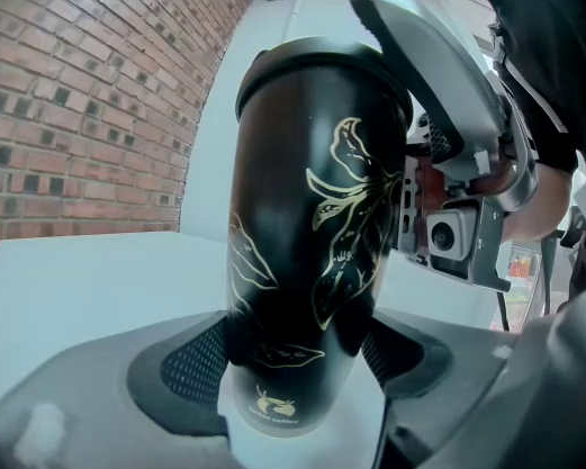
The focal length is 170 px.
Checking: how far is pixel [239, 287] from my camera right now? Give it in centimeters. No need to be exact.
8 centimeters.

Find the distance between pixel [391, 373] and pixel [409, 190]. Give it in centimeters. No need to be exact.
13 centimeters.

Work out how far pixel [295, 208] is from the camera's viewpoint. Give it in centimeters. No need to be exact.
6 centimeters.

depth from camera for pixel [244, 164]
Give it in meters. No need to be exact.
0.07 meters.

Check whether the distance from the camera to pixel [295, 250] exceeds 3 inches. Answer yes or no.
No.

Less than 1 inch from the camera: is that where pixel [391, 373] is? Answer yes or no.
No.

